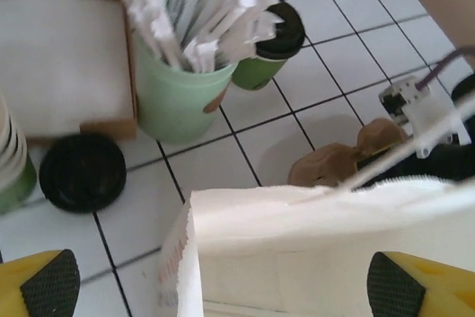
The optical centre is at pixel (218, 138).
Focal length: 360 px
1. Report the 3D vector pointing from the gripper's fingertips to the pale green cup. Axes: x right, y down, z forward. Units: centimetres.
(-4.1, -7.2, 27.0)
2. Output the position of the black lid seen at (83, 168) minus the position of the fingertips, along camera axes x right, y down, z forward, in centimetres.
(-15.3, -0.1, 30.3)
